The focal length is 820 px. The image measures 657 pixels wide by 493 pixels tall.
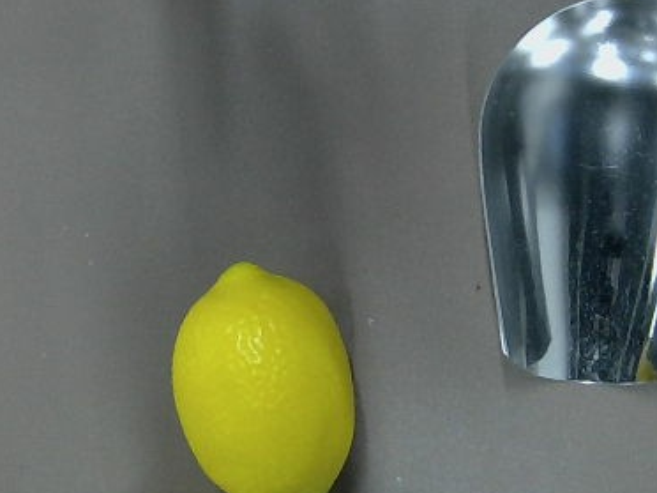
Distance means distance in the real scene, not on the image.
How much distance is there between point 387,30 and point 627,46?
99 mm

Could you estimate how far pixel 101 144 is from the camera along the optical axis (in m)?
0.351

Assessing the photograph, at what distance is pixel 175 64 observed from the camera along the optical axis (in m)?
0.346

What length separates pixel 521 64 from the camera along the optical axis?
0.942 feet

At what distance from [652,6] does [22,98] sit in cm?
25.9

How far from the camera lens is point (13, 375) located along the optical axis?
1.183ft

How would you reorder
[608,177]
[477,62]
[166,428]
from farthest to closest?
[166,428], [477,62], [608,177]

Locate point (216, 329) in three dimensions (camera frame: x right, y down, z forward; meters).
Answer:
(-0.039, 0.029, 0.290)

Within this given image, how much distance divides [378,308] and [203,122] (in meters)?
0.108

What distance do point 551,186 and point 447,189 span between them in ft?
0.160

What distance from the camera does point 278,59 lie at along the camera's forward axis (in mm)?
341

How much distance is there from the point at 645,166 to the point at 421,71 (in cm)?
9.7

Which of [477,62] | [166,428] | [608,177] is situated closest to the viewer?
[608,177]

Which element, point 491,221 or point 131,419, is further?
point 131,419

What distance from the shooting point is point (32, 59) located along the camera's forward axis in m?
0.353

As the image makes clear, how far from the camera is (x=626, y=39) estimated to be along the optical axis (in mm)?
280

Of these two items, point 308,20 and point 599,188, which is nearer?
point 599,188

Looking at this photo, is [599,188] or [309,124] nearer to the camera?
[599,188]

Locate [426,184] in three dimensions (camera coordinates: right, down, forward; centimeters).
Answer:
(4.0, -2.6, 33.6)

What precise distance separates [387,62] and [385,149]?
0.036 meters

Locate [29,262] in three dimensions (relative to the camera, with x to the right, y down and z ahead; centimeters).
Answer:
(-13.0, 0.7, 35.7)

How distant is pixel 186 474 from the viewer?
35.4 centimetres

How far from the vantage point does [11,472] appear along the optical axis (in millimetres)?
363
